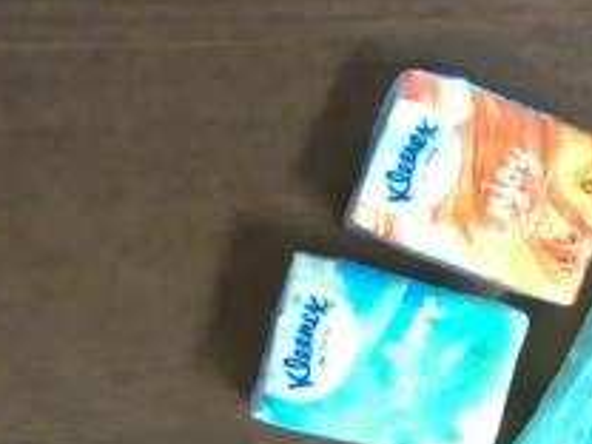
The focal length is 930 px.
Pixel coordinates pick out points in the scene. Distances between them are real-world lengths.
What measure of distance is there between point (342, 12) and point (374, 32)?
12mm

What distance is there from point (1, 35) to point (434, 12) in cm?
14.3

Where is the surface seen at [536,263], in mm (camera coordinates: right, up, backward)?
(74, -13, -281)

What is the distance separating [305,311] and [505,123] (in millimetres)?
85

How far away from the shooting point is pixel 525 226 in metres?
0.281

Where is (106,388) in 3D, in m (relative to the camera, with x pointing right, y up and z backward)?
(-0.061, -0.054, -0.298)

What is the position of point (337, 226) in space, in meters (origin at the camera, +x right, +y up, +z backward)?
(0.014, -0.002, -0.306)

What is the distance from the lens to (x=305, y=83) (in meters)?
0.311

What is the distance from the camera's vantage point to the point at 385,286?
0.274 meters

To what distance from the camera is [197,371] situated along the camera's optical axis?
0.299m

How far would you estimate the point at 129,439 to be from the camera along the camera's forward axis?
0.970ft

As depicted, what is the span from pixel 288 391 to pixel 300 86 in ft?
0.338

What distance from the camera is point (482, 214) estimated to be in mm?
281

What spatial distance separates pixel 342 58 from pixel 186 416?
0.423 ft

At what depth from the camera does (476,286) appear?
29.8cm

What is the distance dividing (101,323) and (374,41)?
129 millimetres

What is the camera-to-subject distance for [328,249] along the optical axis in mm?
305

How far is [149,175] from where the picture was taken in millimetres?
306
